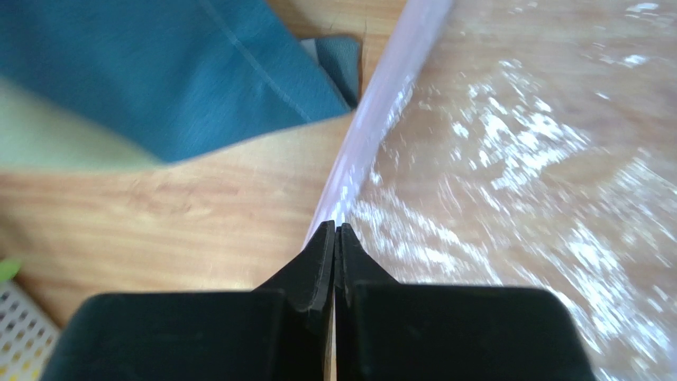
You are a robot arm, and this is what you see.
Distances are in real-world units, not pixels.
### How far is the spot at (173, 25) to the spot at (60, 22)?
about 3.3 centimetres

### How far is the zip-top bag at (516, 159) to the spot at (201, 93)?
about 14.7 centimetres

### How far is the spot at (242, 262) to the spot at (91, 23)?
about 17.1 centimetres

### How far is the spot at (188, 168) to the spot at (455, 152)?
about 15.1 centimetres

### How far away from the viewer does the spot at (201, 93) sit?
about 13.9 centimetres

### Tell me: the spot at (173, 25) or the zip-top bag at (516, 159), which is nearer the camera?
the spot at (173, 25)

